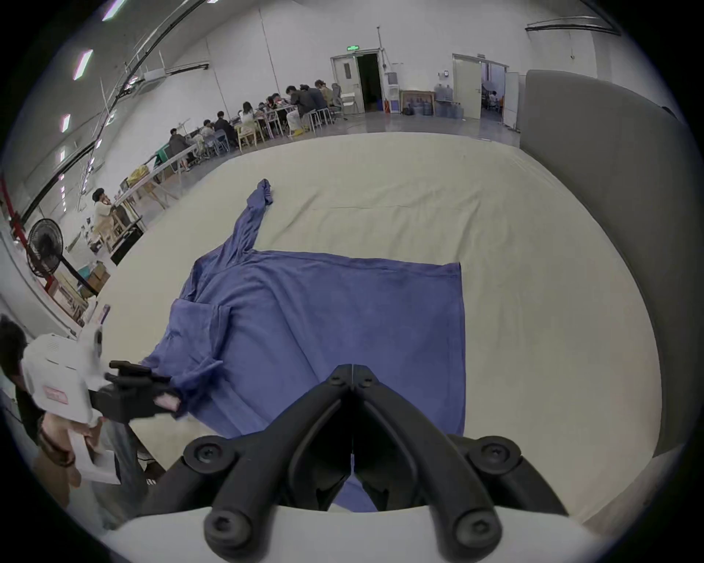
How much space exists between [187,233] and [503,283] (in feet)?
2.823

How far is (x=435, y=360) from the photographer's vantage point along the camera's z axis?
227 mm

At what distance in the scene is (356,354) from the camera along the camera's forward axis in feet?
0.811

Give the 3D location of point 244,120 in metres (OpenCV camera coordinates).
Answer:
(-2.568, -3.887, 3.577)

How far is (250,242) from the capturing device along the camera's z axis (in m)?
0.431

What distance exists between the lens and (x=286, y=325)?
0.935 ft

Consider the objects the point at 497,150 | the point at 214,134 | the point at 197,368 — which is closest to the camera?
the point at 197,368

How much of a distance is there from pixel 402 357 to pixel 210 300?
35.1cm

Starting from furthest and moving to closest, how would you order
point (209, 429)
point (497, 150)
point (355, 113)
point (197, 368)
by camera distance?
point (355, 113)
point (497, 150)
point (197, 368)
point (209, 429)

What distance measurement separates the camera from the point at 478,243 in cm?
33.5

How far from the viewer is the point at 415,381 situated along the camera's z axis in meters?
0.216

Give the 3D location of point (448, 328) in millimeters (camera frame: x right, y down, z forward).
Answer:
(126, 61, 248)

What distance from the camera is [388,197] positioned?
46.5cm

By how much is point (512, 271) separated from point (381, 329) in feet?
0.816

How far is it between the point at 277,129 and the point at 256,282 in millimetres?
5756

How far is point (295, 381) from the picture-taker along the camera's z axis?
232mm

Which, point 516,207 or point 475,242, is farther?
point 516,207

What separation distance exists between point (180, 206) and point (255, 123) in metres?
4.878

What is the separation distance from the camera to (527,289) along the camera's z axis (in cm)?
26.0

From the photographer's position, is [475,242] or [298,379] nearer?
[298,379]

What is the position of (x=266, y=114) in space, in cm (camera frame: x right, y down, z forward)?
(-213.8, -420.3, 382.9)

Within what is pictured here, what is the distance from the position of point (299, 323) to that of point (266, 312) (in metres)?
0.063

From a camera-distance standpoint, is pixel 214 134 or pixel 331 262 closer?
pixel 331 262
